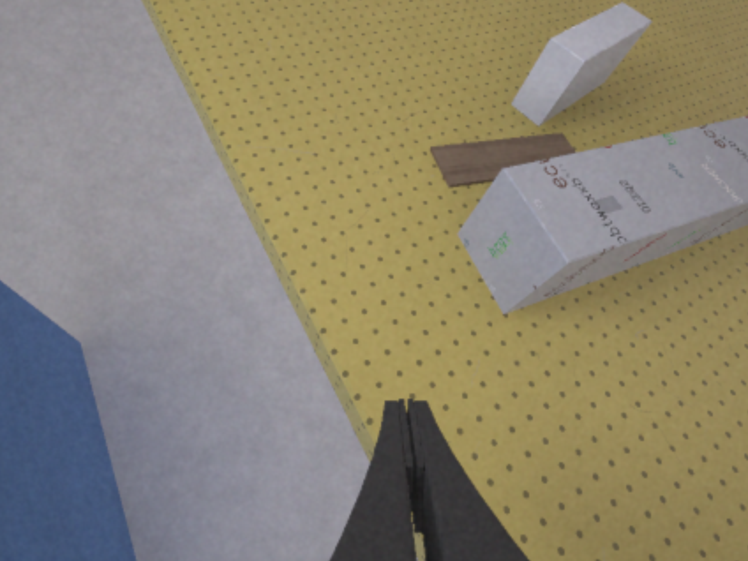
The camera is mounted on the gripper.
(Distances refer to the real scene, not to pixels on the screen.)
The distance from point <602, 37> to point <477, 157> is 12 cm.
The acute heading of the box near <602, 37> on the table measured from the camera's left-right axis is 43 degrees.
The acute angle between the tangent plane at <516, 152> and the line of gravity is 90 degrees.
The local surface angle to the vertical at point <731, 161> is 90 degrees.
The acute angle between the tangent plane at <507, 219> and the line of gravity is 0 degrees.
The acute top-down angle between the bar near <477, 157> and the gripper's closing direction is 19 degrees.
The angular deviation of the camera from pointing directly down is 29 degrees.
